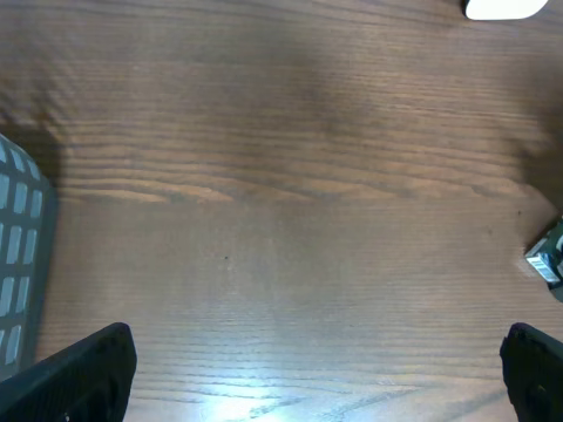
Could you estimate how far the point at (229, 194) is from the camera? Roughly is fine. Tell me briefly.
The point at (229, 194) appears at a camera distance of 15 in.
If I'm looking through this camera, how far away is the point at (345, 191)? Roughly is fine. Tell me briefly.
Along the camera's viewing axis, the point at (345, 191) is 15 in out.
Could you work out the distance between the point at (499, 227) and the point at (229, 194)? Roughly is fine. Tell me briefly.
Measured point to point, the point at (499, 227) and the point at (229, 194) are 11 in apart.
